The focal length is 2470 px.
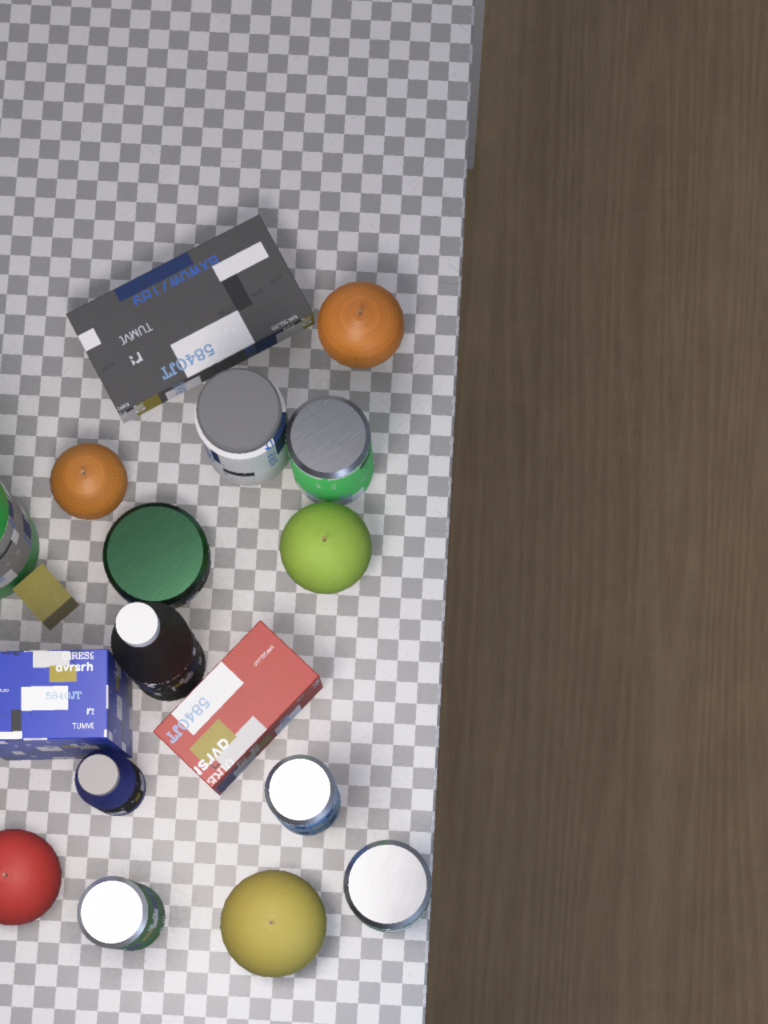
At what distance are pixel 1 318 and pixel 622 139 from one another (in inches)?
37.03

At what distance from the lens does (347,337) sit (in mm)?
1978

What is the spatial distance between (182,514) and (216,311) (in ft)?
0.556

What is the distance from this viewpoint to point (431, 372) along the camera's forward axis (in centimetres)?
203.4

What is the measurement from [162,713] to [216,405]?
26.3cm

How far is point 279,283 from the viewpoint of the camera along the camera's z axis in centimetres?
201.2

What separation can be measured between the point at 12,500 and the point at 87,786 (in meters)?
0.228

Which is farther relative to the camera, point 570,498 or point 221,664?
point 570,498

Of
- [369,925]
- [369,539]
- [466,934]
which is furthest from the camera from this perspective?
[466,934]

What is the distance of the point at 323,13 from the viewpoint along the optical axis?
209.4cm

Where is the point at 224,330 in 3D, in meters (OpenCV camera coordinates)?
(-0.129, -0.147, 2.005)

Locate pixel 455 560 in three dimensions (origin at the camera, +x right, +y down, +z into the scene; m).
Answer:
(0.077, 0.052, 2.656)

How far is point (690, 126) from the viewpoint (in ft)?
9.003

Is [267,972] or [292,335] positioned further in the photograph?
[292,335]

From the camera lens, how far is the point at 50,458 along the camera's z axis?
2025mm

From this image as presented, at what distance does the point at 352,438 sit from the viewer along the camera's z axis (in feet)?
6.233

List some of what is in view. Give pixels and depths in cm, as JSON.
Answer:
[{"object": "box", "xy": [63, 704], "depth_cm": 182.2}, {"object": "jar", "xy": [243, 426], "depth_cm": 189.4}]

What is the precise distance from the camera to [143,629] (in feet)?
5.787
